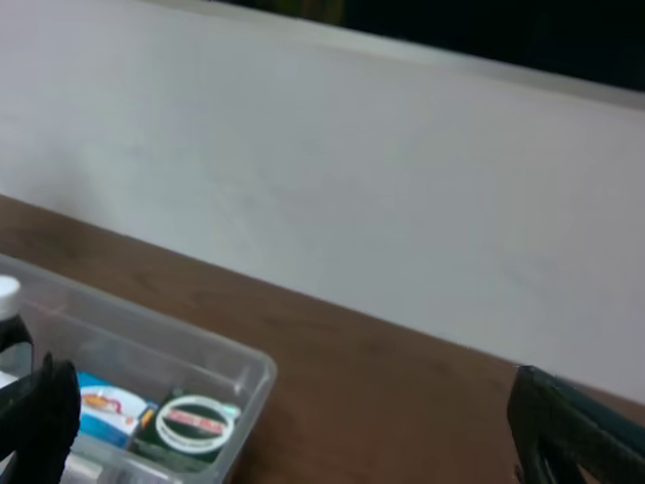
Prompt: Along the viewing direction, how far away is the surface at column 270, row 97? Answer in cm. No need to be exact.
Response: 59 centimetres

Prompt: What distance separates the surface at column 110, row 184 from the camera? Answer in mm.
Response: 680 millimetres

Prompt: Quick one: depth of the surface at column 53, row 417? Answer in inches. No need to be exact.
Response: 3 inches

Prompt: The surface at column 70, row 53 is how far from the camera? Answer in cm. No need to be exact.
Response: 62 centimetres

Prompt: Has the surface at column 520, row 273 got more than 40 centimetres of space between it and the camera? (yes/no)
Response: yes

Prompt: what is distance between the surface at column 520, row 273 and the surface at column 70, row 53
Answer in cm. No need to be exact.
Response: 72 centimetres

